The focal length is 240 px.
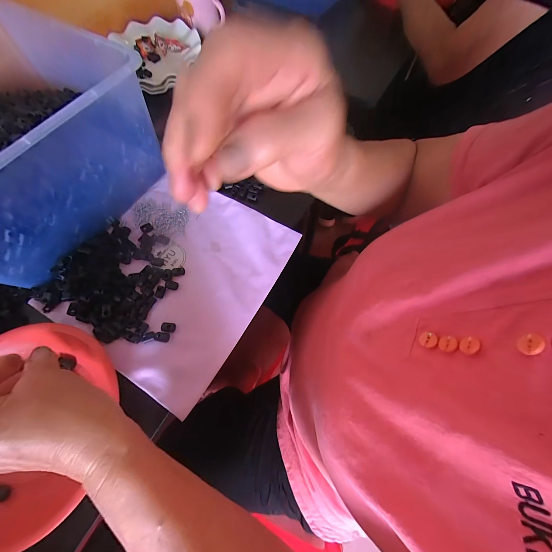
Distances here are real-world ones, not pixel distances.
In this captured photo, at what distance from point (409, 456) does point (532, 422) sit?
2.63 inches

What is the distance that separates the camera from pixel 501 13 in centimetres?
38.5

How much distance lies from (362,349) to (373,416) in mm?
51

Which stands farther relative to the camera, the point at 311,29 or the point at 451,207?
the point at 451,207

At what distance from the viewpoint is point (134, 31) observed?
0.46 m

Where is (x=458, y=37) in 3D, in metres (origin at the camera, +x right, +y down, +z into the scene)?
(0.320, -0.418, 0.422)

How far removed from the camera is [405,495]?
14.1 centimetres

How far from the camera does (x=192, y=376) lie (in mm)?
267

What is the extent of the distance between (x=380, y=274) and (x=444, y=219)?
0.07 m

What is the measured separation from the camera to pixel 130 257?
1.066 ft

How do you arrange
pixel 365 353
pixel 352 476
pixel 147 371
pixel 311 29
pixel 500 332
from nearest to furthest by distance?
pixel 311 29
pixel 500 332
pixel 352 476
pixel 365 353
pixel 147 371

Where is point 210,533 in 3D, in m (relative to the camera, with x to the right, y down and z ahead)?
(-0.049, 0.192, 0.179)

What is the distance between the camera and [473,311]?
16.3 cm

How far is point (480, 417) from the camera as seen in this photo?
0.13 m

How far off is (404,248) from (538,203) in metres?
0.09

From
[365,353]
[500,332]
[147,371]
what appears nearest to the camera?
[500,332]

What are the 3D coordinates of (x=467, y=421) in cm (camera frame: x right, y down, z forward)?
(10.5, 7.9, 13.2)

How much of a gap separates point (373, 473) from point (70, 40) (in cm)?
52.0

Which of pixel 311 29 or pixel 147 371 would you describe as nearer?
pixel 311 29

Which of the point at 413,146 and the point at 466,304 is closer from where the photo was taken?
the point at 466,304

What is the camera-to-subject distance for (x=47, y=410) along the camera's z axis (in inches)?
6.38

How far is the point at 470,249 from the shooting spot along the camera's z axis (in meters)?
0.18

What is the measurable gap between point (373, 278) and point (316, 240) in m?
0.47
